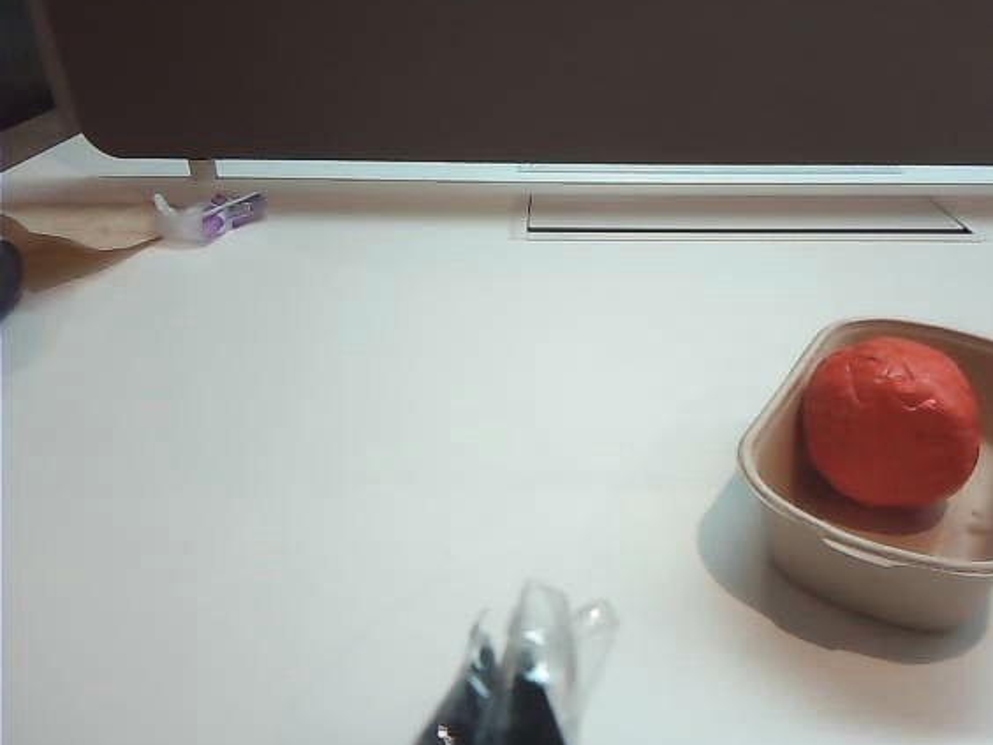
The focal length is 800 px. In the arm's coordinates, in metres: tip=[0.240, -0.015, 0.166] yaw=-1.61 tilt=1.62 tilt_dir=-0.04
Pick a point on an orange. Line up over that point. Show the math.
Orange: at (893, 420)
Spot straight below the gripper: below the image
Offset right in the image ≈ 0.134 m
Offset up in the image ≈ 0.212 m
Image right, in the arm's axes = (cos(yaw), sin(yaw)) = (cos(-1.61), sin(-1.61)) = (-0.039, -0.999)
Image up, in the arm's axes = (-sin(yaw), cos(yaw)) = (0.999, -0.039)
Move = offset right × image right + offset up × image up = 0.134 × (-0.039, -0.999) + 0.212 × (0.999, -0.039) = (0.207, -0.142) m
Goal = tip + move = (0.240, -0.015) + (0.207, -0.142) = (0.447, -0.157) m
Length of the move = √(0.207² + (-0.142)²) = 0.251 m
Lined up already (within 0.02 m)? 0.251 ≥ 0.02, so no
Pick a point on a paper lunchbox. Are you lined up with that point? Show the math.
Paper lunchbox: at (845, 552)
Spot straight below the gripper: below the image
Offset right in the image ≈ 0.098 m
Offset up in the image ≈ 0.148 m
Image right, in the arm's axes = (cos(yaw), sin(yaw)) = (cos(-1.61), sin(-1.61)) = (-0.039, -0.999)
Image up, in the arm's axes = (-sin(yaw), cos(yaw)) = (0.999, -0.039)
Move = offset right × image right + offset up × image up = 0.098 × (-0.039, -0.999) + 0.148 × (0.999, -0.039) = (0.144, -0.104) m
Goal = tip + move = (0.240, -0.015) + (0.144, -0.104) = (0.384, -0.119) m
Length of the move = √(0.144² + (-0.104)²) = 0.178 m
Lined up (within 0.02 m)? 0.178 ≥ 0.02, so no
